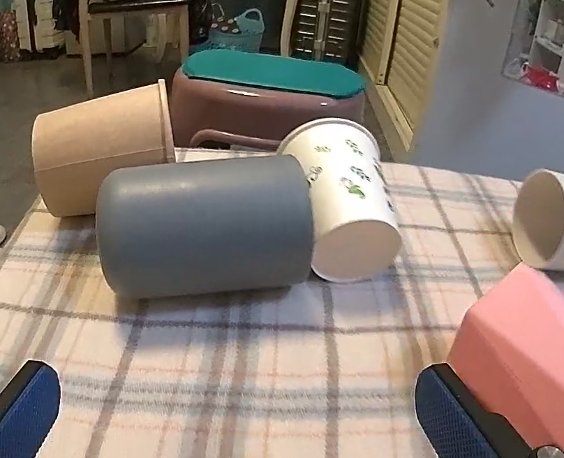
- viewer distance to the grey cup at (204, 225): 195 millimetres.
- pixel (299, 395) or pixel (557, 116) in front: Pixel (299, 395).
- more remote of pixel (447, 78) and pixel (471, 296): Pixel (447, 78).
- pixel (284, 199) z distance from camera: 203 millimetres.
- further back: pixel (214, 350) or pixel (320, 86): Pixel (320, 86).
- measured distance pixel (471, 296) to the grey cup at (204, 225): 175 millimetres.
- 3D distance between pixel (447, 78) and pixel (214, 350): 1106 millimetres.
